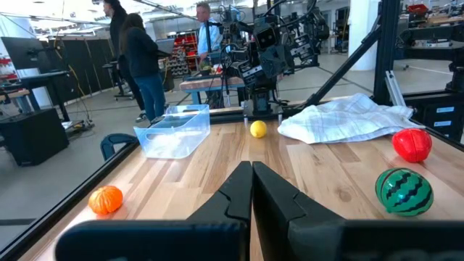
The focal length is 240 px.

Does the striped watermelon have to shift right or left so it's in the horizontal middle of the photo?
left
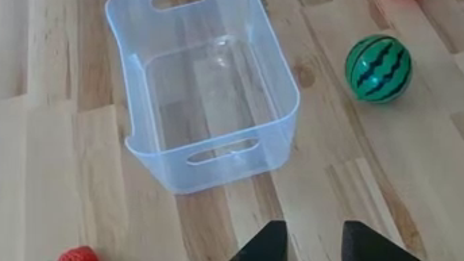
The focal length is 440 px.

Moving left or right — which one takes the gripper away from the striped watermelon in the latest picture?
left
